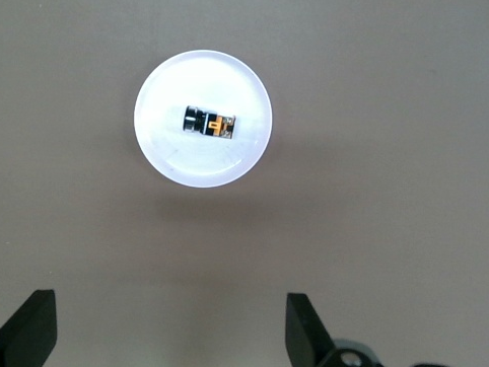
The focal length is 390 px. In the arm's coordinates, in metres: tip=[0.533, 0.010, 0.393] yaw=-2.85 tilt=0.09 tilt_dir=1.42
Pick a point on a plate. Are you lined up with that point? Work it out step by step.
Plate: at (204, 163)
Spot straight below the gripper: (200, 148)
Offset right in the picture ≈ 0.006 m
Offset up in the picture ≈ -0.022 m
Picture right, in the arm's axes = (cos(yaw), sin(yaw)) = (cos(-2.85), sin(-2.85)) = (-0.958, -0.287)
Picture up, in the arm's axes = (-sin(yaw), cos(yaw)) = (0.287, -0.958)
Move = offset right × picture right + offset up × picture up = 0.006 × (-0.958, -0.287) + (-0.022) × (0.287, -0.958) = (-0.012, 0.019) m
Target = tip + move = (0.533, 0.010) + (-0.012, 0.019) = (0.521, 0.029) m
Distance to move = √((-0.012)² + 0.019²) = 0.022 m
Lined up (within 0.02 m)? 0.022 ≥ 0.02, so no
